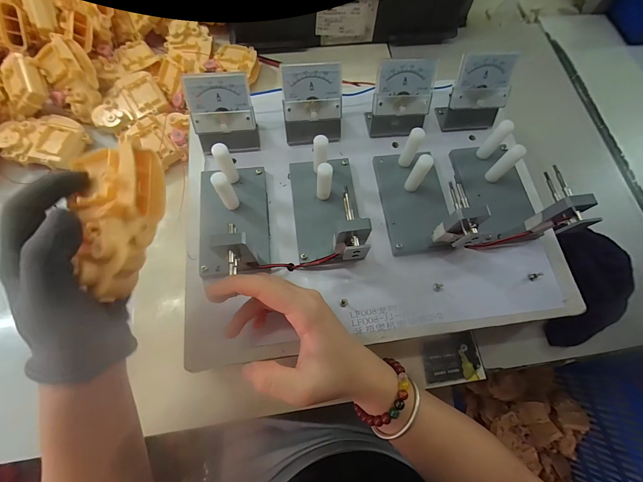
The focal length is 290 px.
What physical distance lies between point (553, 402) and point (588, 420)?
79 mm

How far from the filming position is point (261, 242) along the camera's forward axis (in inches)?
12.13

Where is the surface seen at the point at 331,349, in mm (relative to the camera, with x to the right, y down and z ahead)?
(8, 79, 213)

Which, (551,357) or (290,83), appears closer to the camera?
(290,83)

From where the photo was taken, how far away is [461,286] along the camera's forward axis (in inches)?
11.61

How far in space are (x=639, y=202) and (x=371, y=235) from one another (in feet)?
1.42

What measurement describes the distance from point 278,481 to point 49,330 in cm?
36.7

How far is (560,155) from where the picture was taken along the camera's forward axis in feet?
1.59

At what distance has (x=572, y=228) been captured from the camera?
0.818 feet

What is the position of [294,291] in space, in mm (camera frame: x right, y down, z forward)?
(-20, 38, 222)

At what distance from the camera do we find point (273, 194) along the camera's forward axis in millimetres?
331

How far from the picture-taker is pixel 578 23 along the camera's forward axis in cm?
56.5

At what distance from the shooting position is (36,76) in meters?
0.39

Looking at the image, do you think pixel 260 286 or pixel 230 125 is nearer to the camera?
pixel 260 286

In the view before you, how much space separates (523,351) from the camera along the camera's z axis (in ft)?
1.12

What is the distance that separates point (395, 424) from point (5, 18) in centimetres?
67.3

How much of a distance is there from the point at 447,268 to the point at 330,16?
42.9cm

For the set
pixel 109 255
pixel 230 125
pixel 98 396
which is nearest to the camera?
pixel 109 255

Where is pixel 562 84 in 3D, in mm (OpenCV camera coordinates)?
(430, -278, 509)

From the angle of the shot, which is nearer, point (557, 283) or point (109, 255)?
point (109, 255)

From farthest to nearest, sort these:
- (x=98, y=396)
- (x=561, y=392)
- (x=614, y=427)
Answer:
(x=561, y=392) → (x=614, y=427) → (x=98, y=396)

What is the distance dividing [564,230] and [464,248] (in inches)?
3.39

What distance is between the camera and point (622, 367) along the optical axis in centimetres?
69.5
